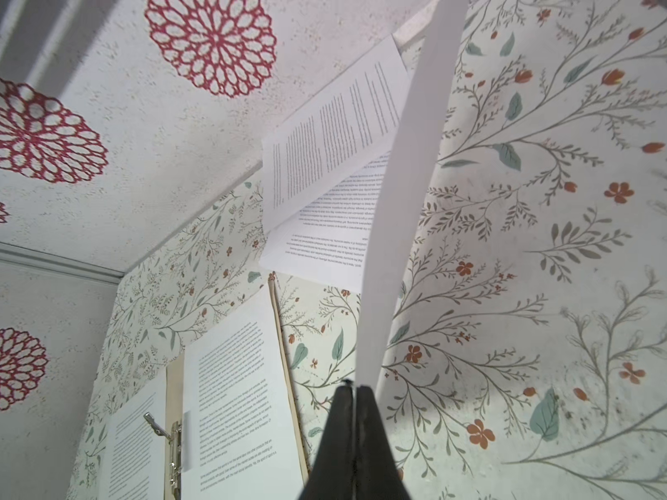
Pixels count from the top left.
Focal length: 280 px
| depth margin the surface at (59, 477) over the surface at (99, 111) (centimeters) | 18.9 |
| depth margin the surface at (59, 108) over the surface at (593, 79) (centimeters) | 25.0 |
| depth margin the surface at (101, 194) over the surface at (455, 132) (centimeters) | 33.3 |
| the surface at (59, 108) distance from the surface at (317, 234) (centimeters) | 46.9 |
| the surface at (317, 234) z-depth (centimeters) | 39.7 |
| distance the surface at (59, 477) to the surface at (455, 132) (centimeters) | 102.3 |
